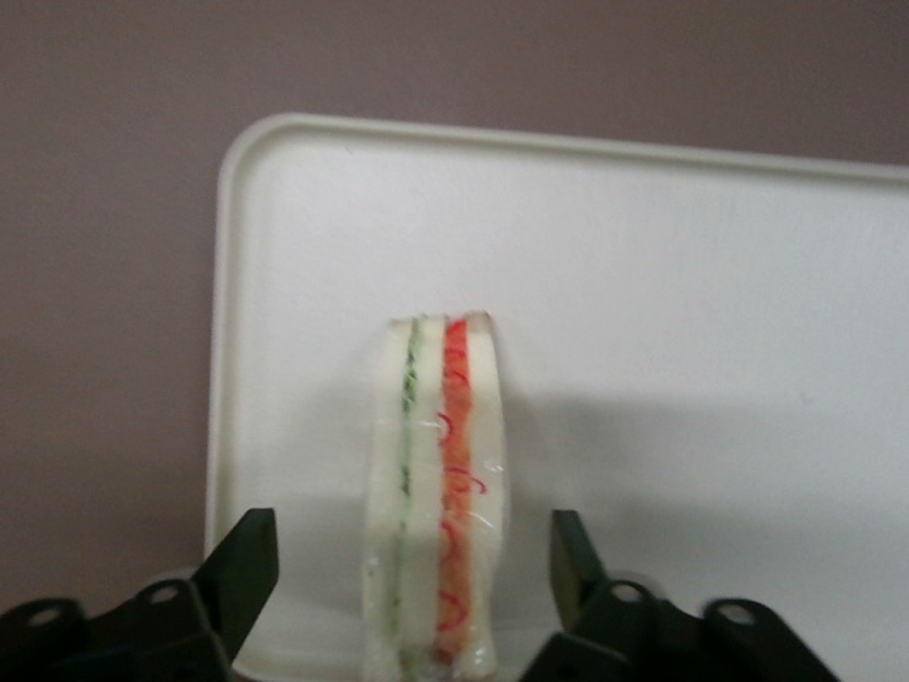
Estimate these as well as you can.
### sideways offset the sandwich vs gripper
Maybe 4 millimetres right.

